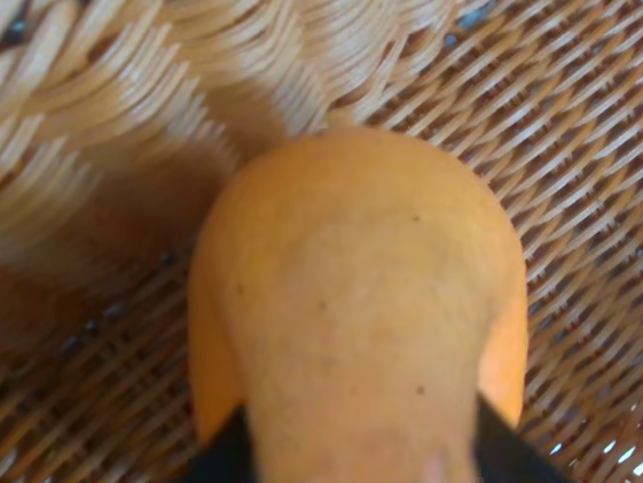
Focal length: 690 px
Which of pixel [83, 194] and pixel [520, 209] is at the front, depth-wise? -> Pixel [83, 194].
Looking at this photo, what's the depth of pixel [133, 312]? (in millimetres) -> 158 mm.
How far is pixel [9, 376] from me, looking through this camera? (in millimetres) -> 153 mm.
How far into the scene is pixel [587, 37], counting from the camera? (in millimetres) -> 179 mm.
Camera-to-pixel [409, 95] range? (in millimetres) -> 170 mm.
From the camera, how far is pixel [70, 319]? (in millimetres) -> 150 mm.
